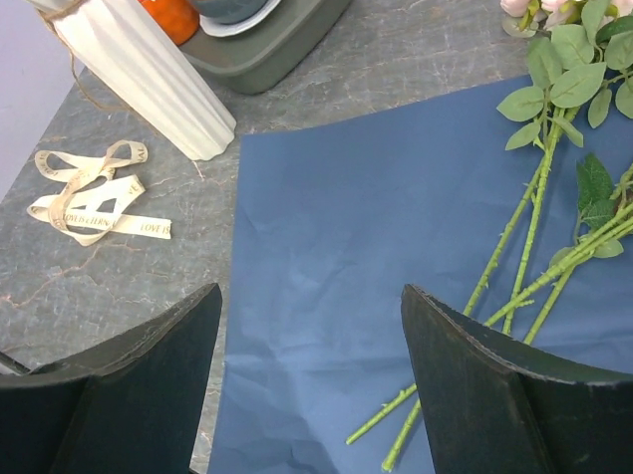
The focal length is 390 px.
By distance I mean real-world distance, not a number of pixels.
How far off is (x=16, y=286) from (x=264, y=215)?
1.300 ft

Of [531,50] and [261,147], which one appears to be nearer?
[531,50]

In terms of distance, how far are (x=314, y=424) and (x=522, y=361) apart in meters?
0.298

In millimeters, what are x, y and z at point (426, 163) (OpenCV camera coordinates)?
(112, -74, 396)

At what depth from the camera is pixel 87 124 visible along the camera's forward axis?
2.109 ft

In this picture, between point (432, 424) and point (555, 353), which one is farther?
point (555, 353)

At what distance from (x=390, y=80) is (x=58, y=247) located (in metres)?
0.504

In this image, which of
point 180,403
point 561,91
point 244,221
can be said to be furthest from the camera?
point 244,221

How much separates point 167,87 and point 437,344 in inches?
15.69

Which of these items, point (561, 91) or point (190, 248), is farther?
point (190, 248)

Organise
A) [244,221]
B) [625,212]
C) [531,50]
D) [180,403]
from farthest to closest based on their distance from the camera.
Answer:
[244,221], [531,50], [625,212], [180,403]

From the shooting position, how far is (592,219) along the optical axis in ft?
1.014

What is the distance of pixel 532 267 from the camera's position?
322 millimetres

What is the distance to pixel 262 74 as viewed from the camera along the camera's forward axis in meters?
0.482

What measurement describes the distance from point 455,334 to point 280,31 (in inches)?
22.23

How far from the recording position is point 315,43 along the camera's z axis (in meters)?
0.508

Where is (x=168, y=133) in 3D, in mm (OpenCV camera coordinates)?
(-176, -123, 461)

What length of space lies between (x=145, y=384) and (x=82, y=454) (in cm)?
2.1

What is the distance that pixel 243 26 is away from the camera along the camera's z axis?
556 millimetres

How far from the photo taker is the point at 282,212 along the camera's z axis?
432mm

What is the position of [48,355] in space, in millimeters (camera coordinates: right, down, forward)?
(-333, 147, 476)

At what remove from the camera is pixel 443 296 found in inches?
13.42

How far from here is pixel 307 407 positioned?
1.129ft
